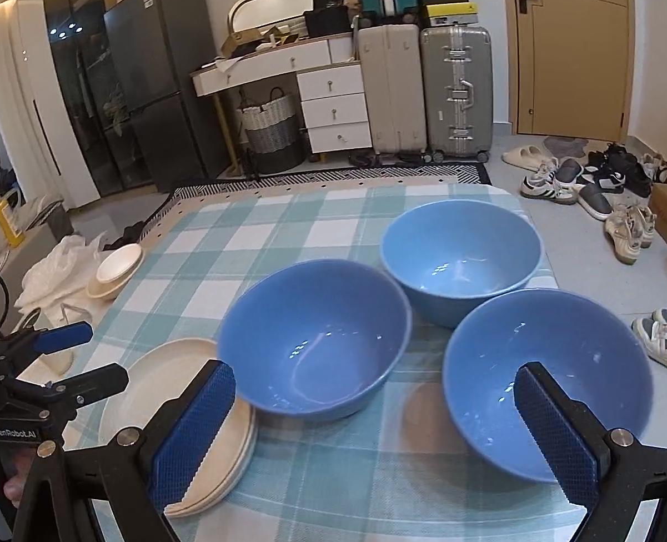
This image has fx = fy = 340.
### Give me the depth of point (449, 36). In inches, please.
About 57.4 in.

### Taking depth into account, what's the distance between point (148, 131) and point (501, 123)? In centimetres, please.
About 278.5 cm.

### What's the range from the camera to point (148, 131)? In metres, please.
About 2.254 m.

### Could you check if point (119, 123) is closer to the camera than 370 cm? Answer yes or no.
Yes.

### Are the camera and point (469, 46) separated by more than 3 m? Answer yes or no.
No.

